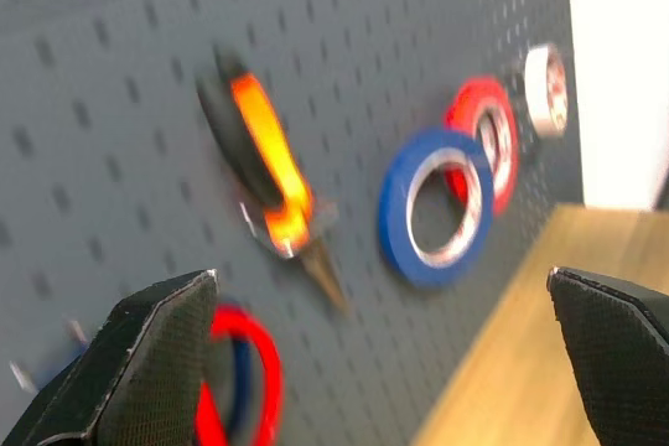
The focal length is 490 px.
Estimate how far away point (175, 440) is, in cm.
7.9
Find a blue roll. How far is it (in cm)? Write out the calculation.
Location: (434, 149)
Edge pixels: (421, 287), (450, 130)
Size in the image = √((450 - 421)² + (287 - 130)²) = 160 px
True size ≈ 11.7 cm
Depth = focal length × true size / size in the image = 490 × 11.7 / 160 = 35.8 cm
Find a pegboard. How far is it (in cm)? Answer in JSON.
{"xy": [87, 191], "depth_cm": 19.2}
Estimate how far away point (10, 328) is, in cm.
17.7
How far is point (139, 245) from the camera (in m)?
0.209
